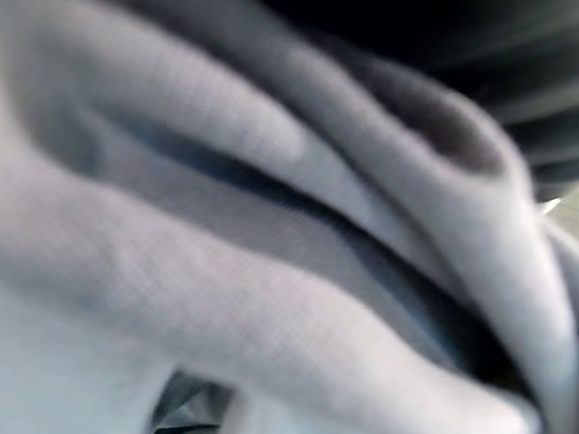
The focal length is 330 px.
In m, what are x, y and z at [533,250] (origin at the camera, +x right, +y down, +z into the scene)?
(0.041, 0.006, 0.053)

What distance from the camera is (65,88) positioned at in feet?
0.172

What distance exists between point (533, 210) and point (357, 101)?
35 mm

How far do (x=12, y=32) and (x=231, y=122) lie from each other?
0.107ft

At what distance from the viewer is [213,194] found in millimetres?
56

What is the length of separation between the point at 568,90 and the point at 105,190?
0.084 m

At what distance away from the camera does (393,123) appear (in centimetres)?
5.4

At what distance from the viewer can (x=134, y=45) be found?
50mm

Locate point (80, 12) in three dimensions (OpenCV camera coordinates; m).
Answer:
(-0.028, -0.028, 0.049)

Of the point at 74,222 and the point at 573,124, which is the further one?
the point at 573,124

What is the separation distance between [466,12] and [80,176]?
0.064 meters

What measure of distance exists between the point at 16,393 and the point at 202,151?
0.186 feet

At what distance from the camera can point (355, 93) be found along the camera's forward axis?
54 millimetres

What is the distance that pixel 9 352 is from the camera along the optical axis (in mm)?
58

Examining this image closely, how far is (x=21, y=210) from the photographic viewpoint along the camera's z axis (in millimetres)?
48

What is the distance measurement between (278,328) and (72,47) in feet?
0.160

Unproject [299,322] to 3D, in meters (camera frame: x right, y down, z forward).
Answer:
(0.001, 0.016, 0.049)

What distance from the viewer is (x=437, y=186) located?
2.05 inches

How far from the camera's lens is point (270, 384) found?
0.049 m
